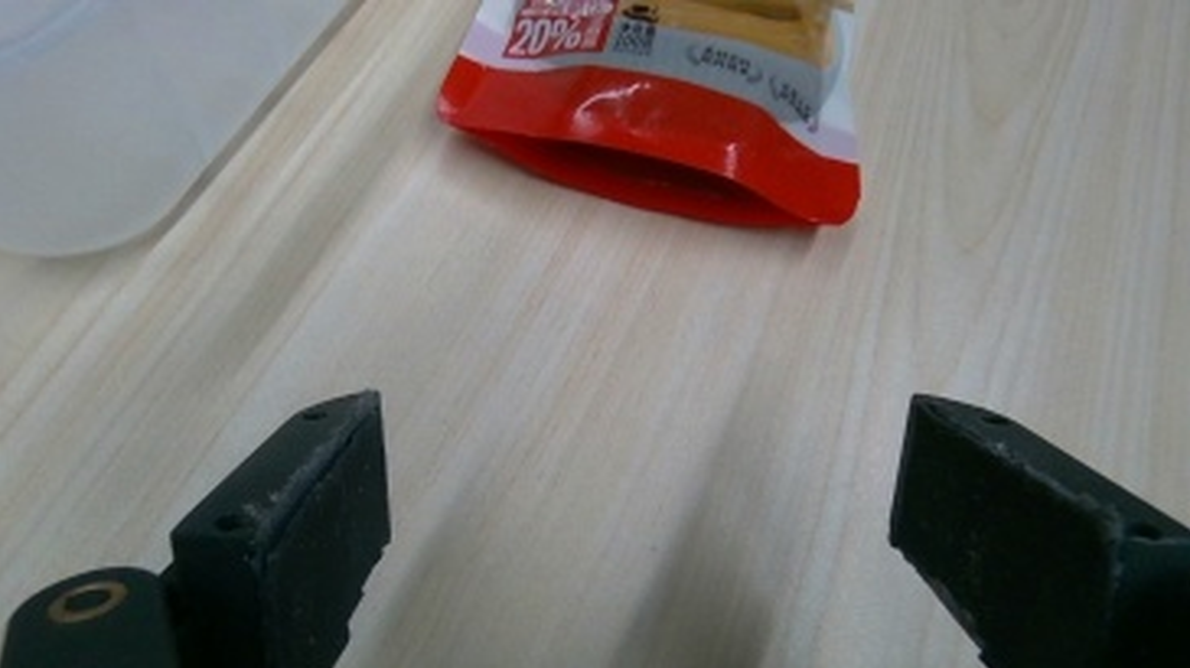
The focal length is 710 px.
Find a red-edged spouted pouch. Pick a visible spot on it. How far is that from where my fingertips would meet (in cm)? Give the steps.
Where the fingertips would meet: at (640, 438), depth ≈ 11.4 cm
Red-edged spouted pouch: at (673, 148), depth ≈ 14.2 cm
Ahead = object depth - fingertip depth = 14.2 - 11.4 = 2.8 cm
Right of the fingertips ≈ 0.9 cm
Down from the fingertips ≈ -5.6 cm
Distance = √(ahead² + right² + down²) = √(2.8² + 0.9² + (-5.6)²) = 6.3 cm
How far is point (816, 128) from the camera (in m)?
0.159
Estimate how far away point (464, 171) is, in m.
0.155
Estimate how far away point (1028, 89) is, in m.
0.188
